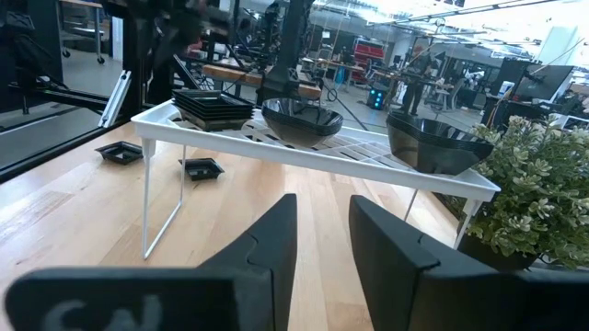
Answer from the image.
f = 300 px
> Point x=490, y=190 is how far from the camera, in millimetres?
273 millimetres
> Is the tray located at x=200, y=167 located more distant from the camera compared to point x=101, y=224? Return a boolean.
true
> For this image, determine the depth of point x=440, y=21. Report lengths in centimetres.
387.0 centimetres
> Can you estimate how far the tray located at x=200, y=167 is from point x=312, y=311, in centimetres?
31.5 centimetres
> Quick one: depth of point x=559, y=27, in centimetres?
370.8 centimetres
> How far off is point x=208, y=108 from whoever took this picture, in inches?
11.1 inches
